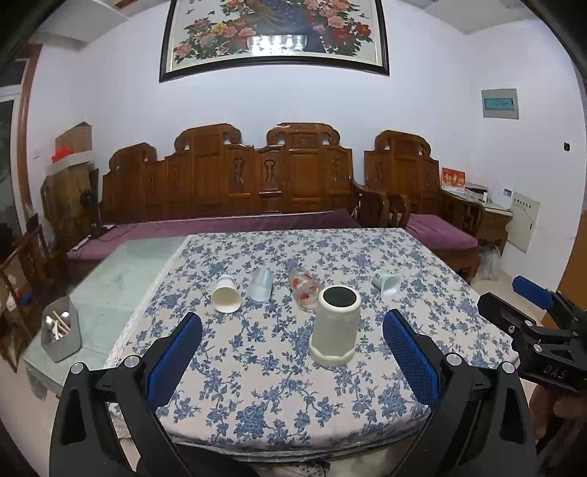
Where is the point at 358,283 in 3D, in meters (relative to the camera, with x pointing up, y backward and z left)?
(-0.096, -0.604, -0.183)

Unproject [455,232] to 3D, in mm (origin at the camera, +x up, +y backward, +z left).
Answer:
(114, -1208, -1076)

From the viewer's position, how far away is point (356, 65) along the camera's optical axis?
124.5 centimetres

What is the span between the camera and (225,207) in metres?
1.548

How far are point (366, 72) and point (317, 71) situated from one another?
0.390 metres

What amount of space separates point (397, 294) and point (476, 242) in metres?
1.060

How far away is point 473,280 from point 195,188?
2211 mm

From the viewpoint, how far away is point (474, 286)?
1.287 metres

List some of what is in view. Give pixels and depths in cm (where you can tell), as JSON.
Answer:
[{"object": "blue-floral tablecloth", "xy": [264, 396], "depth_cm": 31.1}, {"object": "carved wooden sofa", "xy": [235, 179], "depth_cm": 151.3}, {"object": "table", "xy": [110, 278], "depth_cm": 60.5}, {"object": "red-flowered glass", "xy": [305, 290]}, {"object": "clear plastic cup", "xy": [261, 284]}, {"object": "metal utensil holder", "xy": [61, 334]}]

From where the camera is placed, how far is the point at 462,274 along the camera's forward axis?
4.006ft

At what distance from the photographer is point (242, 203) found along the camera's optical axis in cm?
154.8

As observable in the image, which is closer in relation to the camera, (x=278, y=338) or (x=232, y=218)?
(x=278, y=338)

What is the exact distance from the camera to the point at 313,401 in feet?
0.995

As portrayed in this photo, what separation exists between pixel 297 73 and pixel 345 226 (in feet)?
3.884

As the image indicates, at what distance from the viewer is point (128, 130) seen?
4.325 feet

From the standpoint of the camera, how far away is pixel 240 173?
4.938 feet

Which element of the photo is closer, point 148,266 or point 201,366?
point 201,366

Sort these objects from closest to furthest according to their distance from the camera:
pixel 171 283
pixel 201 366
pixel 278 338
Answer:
pixel 201 366 → pixel 278 338 → pixel 171 283
